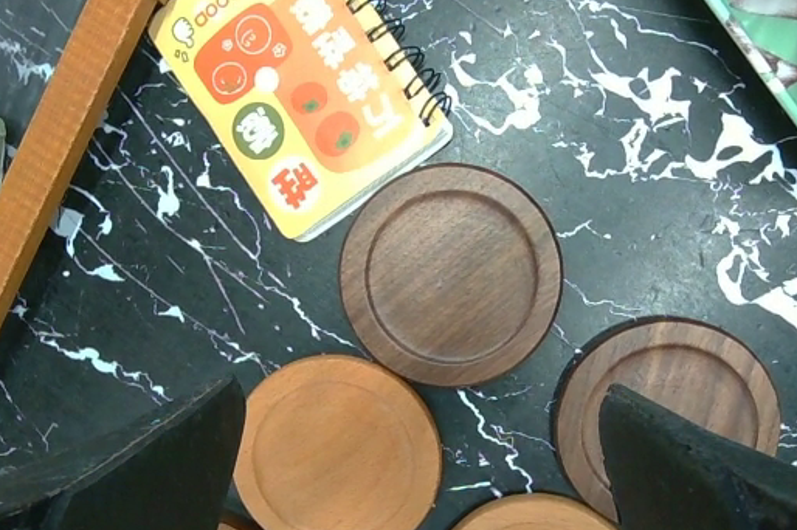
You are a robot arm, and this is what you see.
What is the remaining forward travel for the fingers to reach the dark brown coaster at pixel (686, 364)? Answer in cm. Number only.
6.0
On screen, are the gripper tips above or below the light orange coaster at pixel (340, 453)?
above
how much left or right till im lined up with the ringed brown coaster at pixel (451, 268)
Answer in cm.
right 1.2
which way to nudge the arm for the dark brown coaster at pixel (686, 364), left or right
right
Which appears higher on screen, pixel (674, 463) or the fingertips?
the fingertips
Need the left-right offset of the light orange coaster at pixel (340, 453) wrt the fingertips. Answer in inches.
left 1.3
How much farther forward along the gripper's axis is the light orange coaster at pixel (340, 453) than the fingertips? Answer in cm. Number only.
4.0
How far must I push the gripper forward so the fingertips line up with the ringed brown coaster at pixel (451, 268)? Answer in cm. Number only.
9.0
